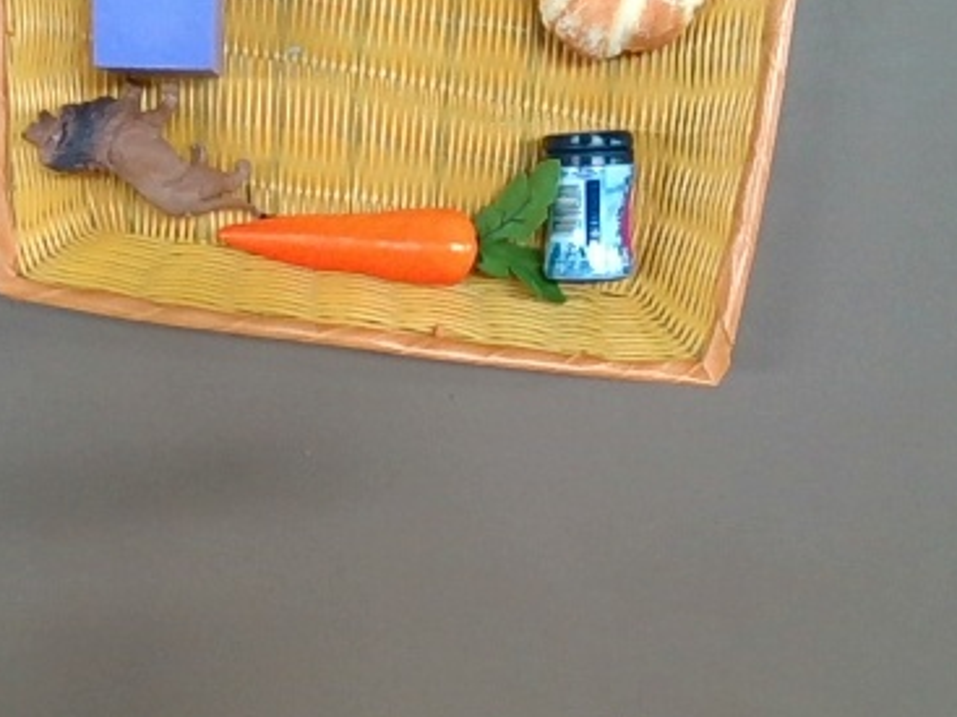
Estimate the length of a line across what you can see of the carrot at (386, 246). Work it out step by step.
Actual size ~ 13.9 cm
Endpoints: (230, 246), (475, 246)
Apparent size = 475 - 230 = 245 px
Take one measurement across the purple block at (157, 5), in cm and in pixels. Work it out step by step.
Actual size ~ 6.2 cm
Endpoints: (92, 5), (220, 5)
Apparent size = 220 - 92 = 128 px
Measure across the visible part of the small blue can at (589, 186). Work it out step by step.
Actual size ~ 7.8 cm
Endpoints: (589, 131), (589, 280)
Apparent size = 280 - 131 = 149 px
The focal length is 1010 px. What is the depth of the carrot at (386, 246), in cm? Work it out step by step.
Distance from the camera = focal length * actual size / apparent size = 1010 * 13.9 / 245 = 57.3 cm
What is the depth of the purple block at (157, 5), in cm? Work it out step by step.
Distance from the camera = focal length * actual size / apparent size = 1010 * 6.2 / 128 = 48.9 cm
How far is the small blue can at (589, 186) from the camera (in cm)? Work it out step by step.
Distance from the camera = focal length * actual size / apparent size = 1010 * 7.8 / 149 = 52.9 cm
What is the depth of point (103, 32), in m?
0.497
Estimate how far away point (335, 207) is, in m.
0.581
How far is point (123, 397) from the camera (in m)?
0.602
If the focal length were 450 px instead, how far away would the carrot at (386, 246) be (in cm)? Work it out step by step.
Distance from the camera = focal length * actual size / apparent size = 450 * 13.9 / 245 = 25.5 cm
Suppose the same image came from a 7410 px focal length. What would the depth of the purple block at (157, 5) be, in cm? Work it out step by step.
Distance from the camera = focal length * actual size / apparent size = 7410 * 6.2 / 128 = 358.9 cm
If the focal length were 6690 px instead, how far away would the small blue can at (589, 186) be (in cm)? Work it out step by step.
Distance from the camera = focal length * actual size / apparent size = 6690 * 7.8 / 149 = 350.2 cm
